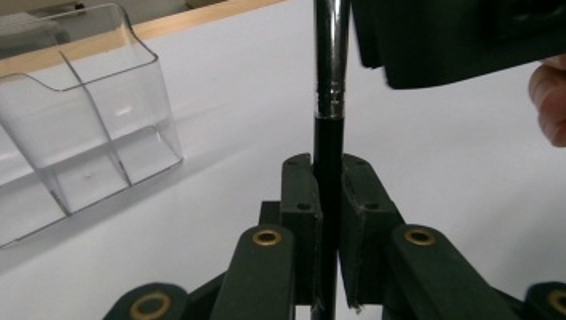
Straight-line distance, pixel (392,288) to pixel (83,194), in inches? About 8.4 in
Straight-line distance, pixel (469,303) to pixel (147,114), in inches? About 8.2 in
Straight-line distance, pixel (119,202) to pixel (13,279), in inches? About 2.7 in
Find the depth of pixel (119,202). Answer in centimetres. About 23.7 cm
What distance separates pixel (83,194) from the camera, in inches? About 8.8 in
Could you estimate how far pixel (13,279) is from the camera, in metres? About 0.198 m
